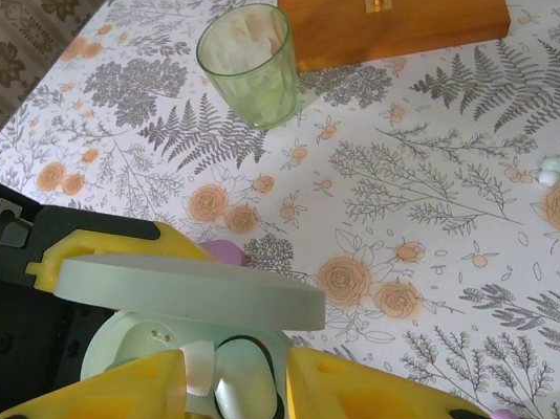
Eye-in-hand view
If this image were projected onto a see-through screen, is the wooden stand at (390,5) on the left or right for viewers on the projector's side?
Right.

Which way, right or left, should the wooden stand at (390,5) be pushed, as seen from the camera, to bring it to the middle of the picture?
Left.

